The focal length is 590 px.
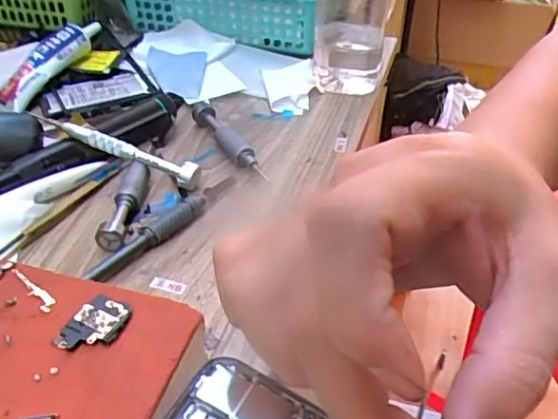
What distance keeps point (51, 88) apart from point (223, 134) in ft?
0.59

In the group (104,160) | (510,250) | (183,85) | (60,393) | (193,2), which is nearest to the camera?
(510,250)

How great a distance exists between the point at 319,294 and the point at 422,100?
1508 millimetres

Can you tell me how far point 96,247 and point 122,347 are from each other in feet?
0.38

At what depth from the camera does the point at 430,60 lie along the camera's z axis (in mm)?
2038

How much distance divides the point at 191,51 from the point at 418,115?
1152 millimetres

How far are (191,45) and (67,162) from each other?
211 mm

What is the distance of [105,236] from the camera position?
1.139 ft

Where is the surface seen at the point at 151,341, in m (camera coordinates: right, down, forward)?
(-0.054, 0.056, 0.251)

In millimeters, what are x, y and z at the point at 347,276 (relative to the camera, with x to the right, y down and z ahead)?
(17, 17, 145)

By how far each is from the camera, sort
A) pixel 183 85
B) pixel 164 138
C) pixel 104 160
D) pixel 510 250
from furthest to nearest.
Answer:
pixel 183 85 > pixel 164 138 > pixel 104 160 > pixel 510 250

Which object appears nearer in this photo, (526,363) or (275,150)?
(526,363)

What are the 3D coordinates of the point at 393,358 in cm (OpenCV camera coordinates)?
(2.8, 3.7, 14.7)

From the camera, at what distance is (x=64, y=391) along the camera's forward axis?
0.23 metres

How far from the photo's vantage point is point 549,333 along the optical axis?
6.67 inches

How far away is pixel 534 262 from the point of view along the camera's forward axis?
0.18m

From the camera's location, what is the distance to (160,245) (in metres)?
0.36

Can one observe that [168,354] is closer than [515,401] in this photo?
No

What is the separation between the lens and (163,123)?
0.45 metres

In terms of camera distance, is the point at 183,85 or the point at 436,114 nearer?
the point at 183,85

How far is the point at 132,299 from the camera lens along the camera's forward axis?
268 millimetres

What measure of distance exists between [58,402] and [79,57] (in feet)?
1.26

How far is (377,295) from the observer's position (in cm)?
14.4
